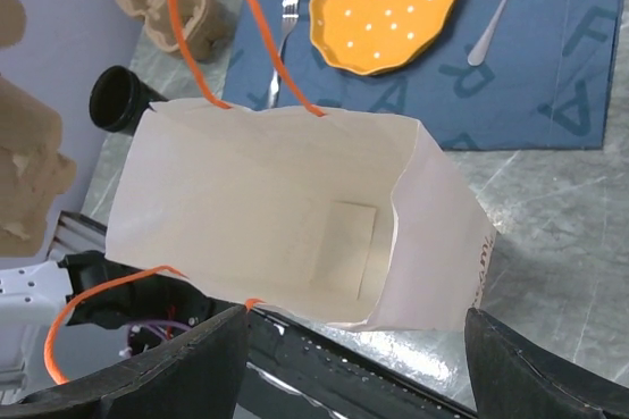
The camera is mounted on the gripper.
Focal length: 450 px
I need to line up with the paper bag located at (337, 218). How far sideways?
Answer:
3.8cm left
The paper bag located at (337, 218) is how far from the camera?
Answer:
55.1cm
